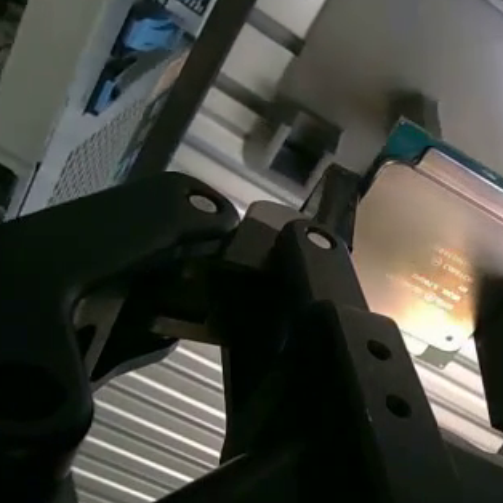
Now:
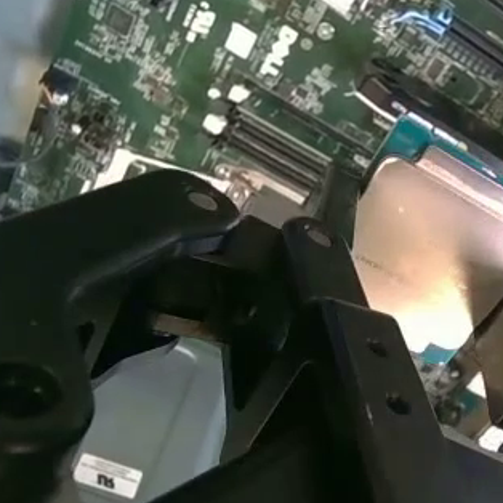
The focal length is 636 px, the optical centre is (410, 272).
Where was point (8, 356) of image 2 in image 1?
on the gripper
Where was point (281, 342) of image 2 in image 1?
on the gripper
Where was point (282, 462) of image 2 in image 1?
on the gripper
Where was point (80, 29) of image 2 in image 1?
out of view
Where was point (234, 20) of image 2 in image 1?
out of view
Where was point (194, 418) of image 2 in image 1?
out of view
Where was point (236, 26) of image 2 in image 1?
out of view
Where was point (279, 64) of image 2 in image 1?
out of view
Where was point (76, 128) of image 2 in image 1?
out of view
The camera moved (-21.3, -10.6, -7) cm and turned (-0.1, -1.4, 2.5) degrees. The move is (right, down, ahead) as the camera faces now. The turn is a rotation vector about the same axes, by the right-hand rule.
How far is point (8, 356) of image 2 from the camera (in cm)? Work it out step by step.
In image 1: it moves with the camera, so can't triangulate
Estimated depth ≈ 6.4 cm
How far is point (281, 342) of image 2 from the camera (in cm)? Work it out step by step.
In image 1: it moves with the camera, so can't triangulate
Estimated depth ≈ 10.0 cm
